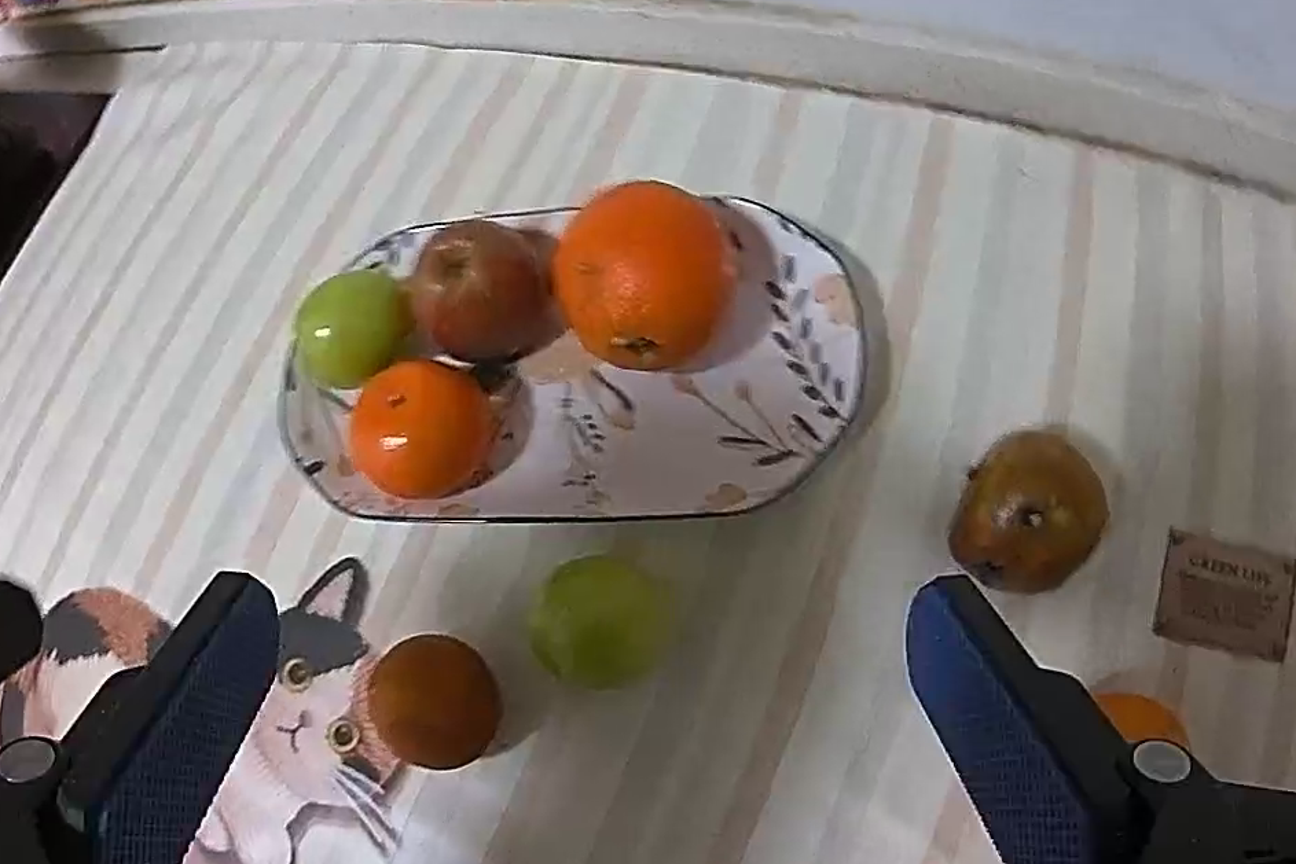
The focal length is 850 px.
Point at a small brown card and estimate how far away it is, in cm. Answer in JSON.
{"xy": [1225, 595], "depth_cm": 28.1}
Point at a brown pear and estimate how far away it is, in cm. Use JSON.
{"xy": [1030, 513], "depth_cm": 26.9}
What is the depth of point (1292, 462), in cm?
29.6
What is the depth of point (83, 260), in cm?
54.4
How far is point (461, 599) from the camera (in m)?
0.367
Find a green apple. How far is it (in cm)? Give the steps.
Pixel: (604, 620)
Endpoints: (527, 622), (671, 622)
Apparent size = 671 - 527 = 144 px
Physical size ~ 5.4 cm
Distance = focal length * physical size / apparent size = 850 * 5.4 / 144 = 31.9 cm
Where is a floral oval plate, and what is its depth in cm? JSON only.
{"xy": [789, 366], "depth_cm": 37.2}
